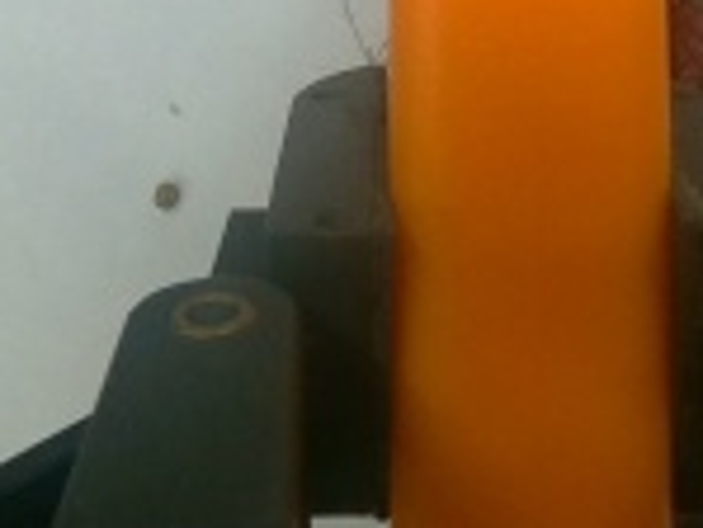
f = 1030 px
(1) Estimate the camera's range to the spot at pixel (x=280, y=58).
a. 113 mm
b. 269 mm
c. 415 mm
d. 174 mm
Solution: d
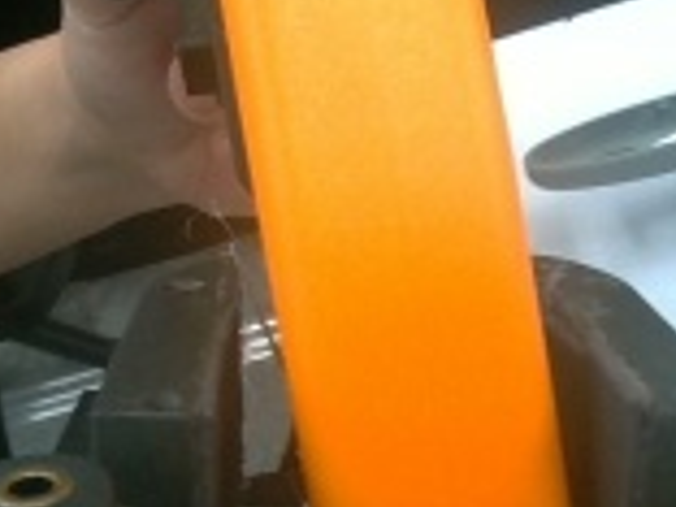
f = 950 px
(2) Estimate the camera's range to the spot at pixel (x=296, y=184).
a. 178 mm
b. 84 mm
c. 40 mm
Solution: b
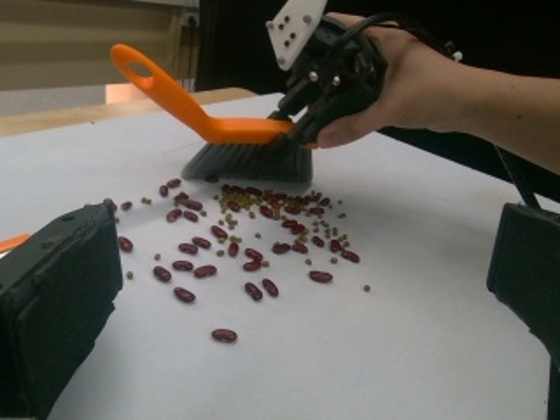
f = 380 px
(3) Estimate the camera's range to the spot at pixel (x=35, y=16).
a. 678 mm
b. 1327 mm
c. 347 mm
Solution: b
